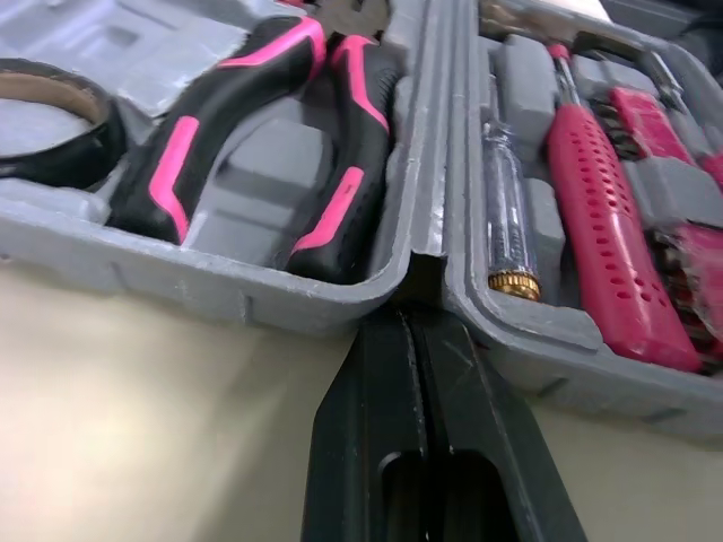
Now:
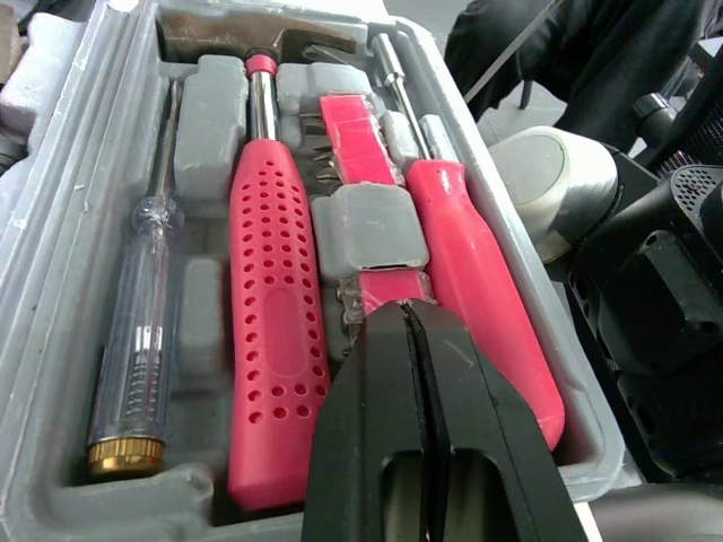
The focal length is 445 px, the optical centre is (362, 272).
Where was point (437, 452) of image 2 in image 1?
on the gripper
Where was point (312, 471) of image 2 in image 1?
on the gripper
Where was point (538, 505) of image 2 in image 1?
on the gripper
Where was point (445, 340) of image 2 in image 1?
on the gripper
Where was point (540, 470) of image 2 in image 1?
on the gripper
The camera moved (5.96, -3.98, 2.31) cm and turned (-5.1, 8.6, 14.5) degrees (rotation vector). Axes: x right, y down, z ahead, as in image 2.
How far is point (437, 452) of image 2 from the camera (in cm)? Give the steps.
In image 1: it moves with the camera, so can't triangulate
Depth by eye ~ 5.9 cm
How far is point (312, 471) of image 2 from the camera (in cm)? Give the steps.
In image 1: it moves with the camera, so can't triangulate
Depth by eye ~ 5.8 cm
